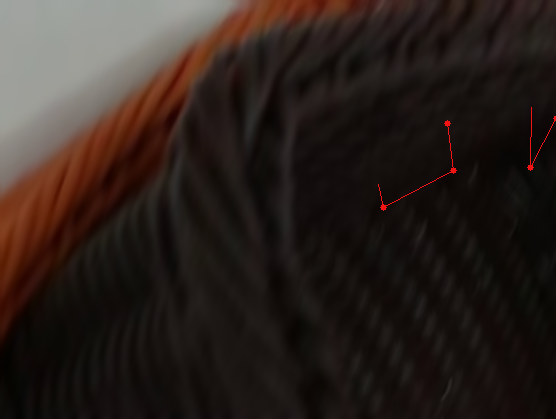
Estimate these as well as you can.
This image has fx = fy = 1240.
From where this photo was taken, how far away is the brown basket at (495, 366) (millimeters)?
447 mm
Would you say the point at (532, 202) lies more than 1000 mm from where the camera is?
no
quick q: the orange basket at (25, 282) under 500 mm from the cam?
yes
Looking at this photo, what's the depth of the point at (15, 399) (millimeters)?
231 mm
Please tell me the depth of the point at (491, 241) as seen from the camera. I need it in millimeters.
452 mm
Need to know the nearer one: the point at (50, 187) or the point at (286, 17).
the point at (50, 187)
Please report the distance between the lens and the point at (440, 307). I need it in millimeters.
437 mm
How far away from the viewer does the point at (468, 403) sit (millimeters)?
439 mm
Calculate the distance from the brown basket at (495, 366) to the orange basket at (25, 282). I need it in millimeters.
253 mm
